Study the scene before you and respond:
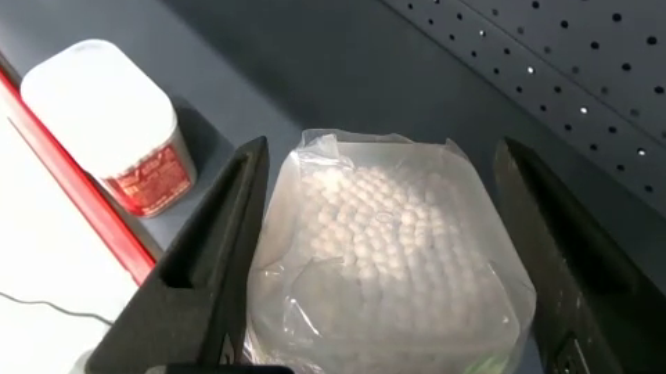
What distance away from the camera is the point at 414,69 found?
1.269 feet

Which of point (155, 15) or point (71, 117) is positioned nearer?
point (71, 117)

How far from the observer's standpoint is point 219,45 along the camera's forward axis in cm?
39.4

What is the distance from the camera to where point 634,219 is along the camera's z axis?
13.17 inches

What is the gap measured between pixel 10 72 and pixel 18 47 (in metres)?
0.025

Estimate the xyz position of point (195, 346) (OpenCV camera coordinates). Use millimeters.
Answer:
(-21, 25, 71)

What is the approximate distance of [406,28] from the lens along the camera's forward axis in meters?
0.413

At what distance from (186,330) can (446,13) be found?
370mm

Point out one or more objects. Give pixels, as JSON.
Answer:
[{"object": "tub", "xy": [381, 254]}]

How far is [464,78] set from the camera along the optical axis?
385 mm

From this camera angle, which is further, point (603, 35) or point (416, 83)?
point (416, 83)

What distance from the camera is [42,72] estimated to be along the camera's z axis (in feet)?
0.895

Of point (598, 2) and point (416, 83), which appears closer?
point (598, 2)

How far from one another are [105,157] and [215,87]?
140 mm

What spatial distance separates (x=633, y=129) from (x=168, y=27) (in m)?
0.390

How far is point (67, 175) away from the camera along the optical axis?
1.071ft

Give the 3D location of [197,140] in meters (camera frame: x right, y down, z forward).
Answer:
(-0.105, -0.036, 0.348)

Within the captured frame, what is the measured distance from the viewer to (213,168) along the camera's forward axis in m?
0.336
